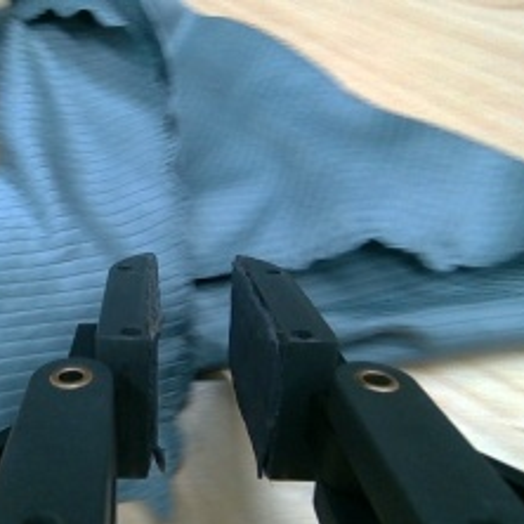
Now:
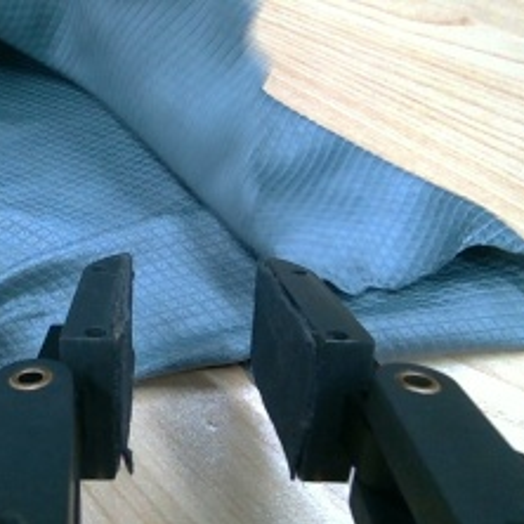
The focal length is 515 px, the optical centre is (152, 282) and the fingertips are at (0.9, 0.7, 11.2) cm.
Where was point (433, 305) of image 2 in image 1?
[514, 295]
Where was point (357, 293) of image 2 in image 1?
[446, 272]
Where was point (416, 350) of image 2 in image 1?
[495, 345]
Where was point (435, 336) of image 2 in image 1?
[518, 329]
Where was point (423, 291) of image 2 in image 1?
[504, 282]
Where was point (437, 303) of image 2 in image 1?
[520, 293]
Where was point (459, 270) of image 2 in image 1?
out of view
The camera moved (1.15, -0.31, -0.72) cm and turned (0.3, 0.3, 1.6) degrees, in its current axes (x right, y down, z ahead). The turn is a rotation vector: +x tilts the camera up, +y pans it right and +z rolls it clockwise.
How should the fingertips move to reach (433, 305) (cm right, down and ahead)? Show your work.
In image 1: (514, 295)
Lens distortion: small
With the camera's turn undone = (514, 295) rotated by (-0.3, -0.3, -1.6) degrees = (510, 288)
Shift in x = 510 − 433 = 77 px
Pixels from centre = 510 − 152 = 358 px
Depth = (focal length × move right − pixels from centre × move ahead) / shift = (515 × 1.15 − 358 × (-0.72)) / 77 = (592.25 − (-257.76)) / 77 = 850.01 / 77 = 11.0 cm
Right of the camera = (x − centre x) × depth / focal length = (433 − 152) × 11.0 / 515 = 6.0 cm
Down from the camera = (y − centre y) × depth / focal length = (305 − 282) × 11.0 / 515 = 0.5 cm
Offset = (right, down, depth) − fingertips = (6.0, 0.5, 11.0) − (0.9, 0.7, 11.2) = (5.1, -0.2, -0.2) cm
Between the fingers? no
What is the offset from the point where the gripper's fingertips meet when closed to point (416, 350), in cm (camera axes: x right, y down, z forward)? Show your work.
In image 1: (495, 345)
Lens distortion: small
With the camera's turn undone = (495, 345) rotated by (-0.3, -0.3, -1.6) degrees = (493, 338)
Shift in x = 493 − 416 = 77 px
Pixels from centre = 493 − 152 = 341 px
Depth = (focal length × move right − pixels from centre × move ahead) / shift = (515 × 1.15 − 341 × (-0.72)) / 77 = (592.25 − (-245.52)) / 77 = 837.77 / 77 = 10.9 cm
Right of the camera = (x − centre x) × depth / focal length = (416 − 152) × 10.9 / 515 = 5.6 cm
Down from the camera = (y − centre y) × depth / focal length = (350 − 282) × 10.9 / 515 = 1.4 cm
Offset = (right, down, depth) − fingertips = (5.6, 1.4, 10.9) − (0.9, 0.7, 11.2) = (4.7, 0.7, -0.3) cm
Between the fingers? maybe
